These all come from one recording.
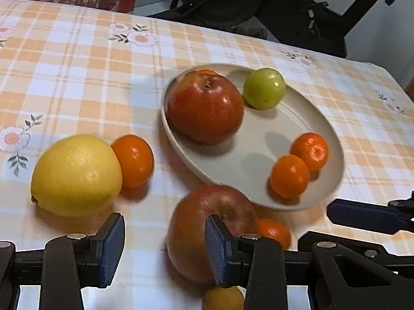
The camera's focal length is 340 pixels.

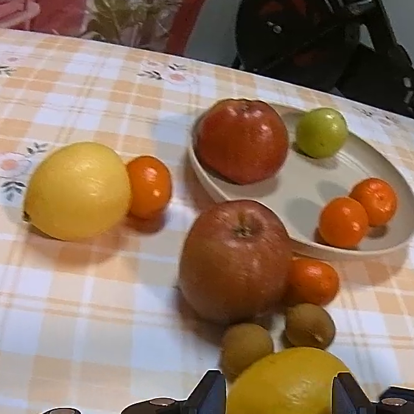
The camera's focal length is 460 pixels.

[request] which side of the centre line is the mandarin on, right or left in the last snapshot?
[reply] right
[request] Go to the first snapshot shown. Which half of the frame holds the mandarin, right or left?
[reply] left
